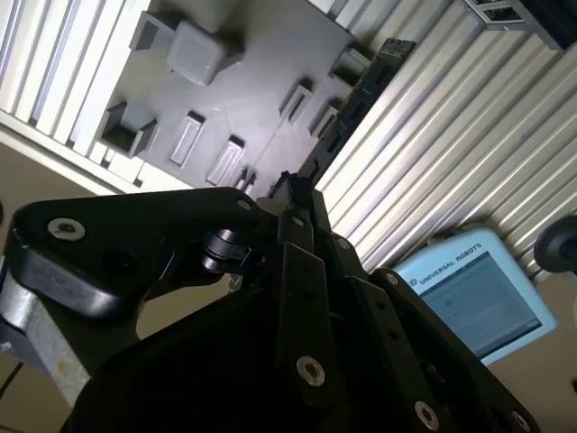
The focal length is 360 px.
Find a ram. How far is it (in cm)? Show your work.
Position in the image: (348, 113)
Edge pixels: (306, 176), (402, 41)
Size in pixels = sqrt((402 - 306)^2 + (176 - 41)^2) = 166 px
Actual size ≈ 6.9 cm
Depth = focal length * actual size / size in pixels = 360 * 6.9 / 166 = 15.0 cm
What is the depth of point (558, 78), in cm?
34.8
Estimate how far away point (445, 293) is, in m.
0.430
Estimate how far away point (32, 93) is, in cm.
35.7
